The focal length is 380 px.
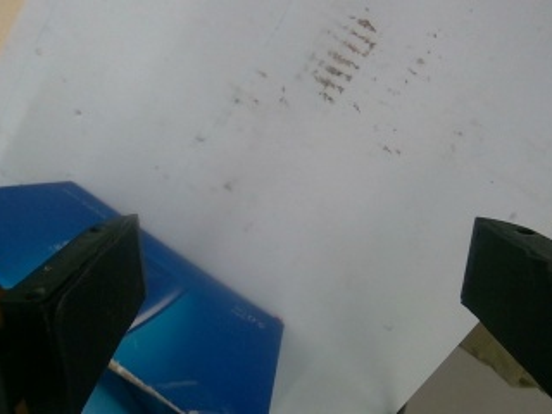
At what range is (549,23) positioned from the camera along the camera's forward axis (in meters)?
0.30

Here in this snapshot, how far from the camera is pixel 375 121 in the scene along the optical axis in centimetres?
32.5

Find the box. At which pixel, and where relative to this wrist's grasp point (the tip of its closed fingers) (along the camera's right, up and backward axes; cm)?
(185, 294), offset (-7.9, -6.2, -18.5)

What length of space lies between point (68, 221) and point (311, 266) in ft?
0.68

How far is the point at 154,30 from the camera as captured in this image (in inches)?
12.88

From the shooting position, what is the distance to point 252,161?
33.7 cm

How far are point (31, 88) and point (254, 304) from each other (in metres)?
0.29

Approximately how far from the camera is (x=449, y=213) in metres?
0.33

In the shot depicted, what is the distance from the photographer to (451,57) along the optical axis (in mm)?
314

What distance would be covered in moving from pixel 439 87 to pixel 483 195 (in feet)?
0.33

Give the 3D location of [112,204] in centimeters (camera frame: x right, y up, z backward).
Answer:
(-15.6, 0.2, -35.4)

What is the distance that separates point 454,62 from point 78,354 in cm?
34.1

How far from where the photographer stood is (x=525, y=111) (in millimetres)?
316

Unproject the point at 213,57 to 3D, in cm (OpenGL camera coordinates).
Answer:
(-5.5, 13.1, -32.7)

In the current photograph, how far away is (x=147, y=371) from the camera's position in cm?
19.9

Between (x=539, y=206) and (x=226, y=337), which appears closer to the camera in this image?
(x=226, y=337)
